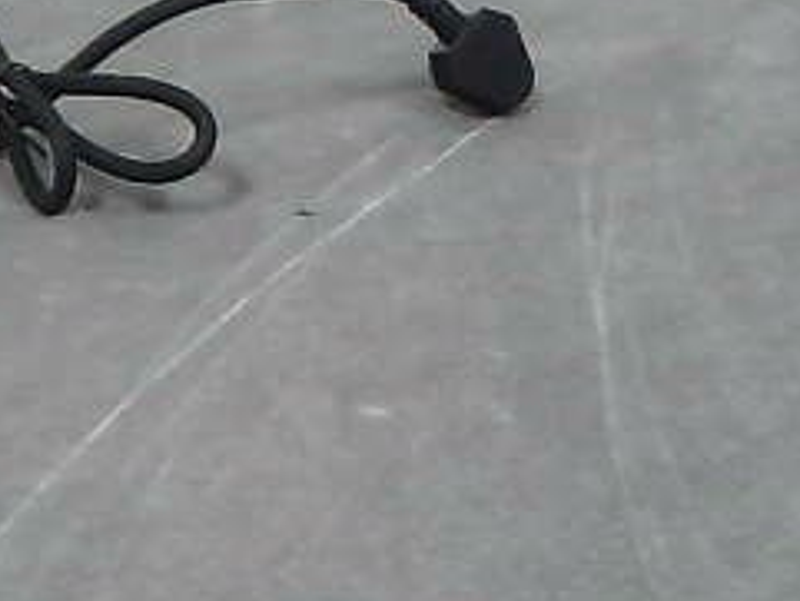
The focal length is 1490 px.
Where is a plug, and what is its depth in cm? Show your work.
Position in the image: (479, 68)
Opposite edges: (456, 35), (525, 97)
Span in the image = √((525 - 456)² + (97 - 35)²) = 93 px
Actual span ≈ 3.4 cm
Distance = focal length · actual span / span in the image = 1490 · 3.4 / 93 = 54.5 cm
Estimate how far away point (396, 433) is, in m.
0.375
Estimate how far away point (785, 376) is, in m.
0.387
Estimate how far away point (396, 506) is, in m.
0.349
